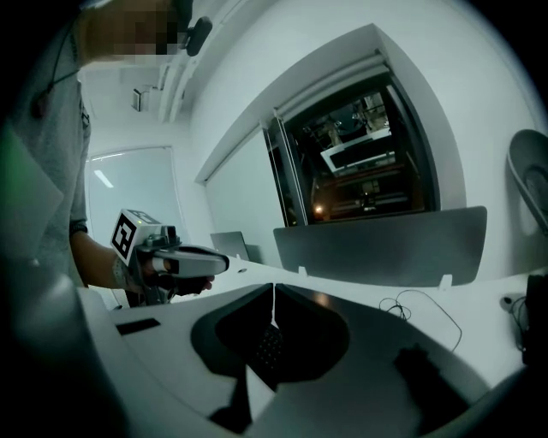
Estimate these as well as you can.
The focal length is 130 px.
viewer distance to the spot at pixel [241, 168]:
106.2 centimeters
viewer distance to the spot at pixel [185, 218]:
149.5 centimeters
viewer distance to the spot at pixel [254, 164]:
94.7 centimeters
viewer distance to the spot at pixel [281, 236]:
62.5 centimeters
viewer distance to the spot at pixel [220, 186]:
138.9 centimeters
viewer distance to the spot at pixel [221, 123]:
88.6 centimeters
